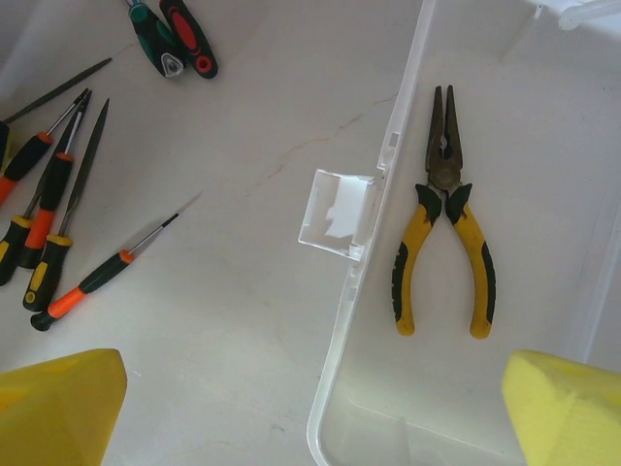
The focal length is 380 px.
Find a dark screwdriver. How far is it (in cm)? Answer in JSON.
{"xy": [61, 167], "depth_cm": 29.7}
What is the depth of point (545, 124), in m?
0.243
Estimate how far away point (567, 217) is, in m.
0.239
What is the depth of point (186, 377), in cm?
28.5
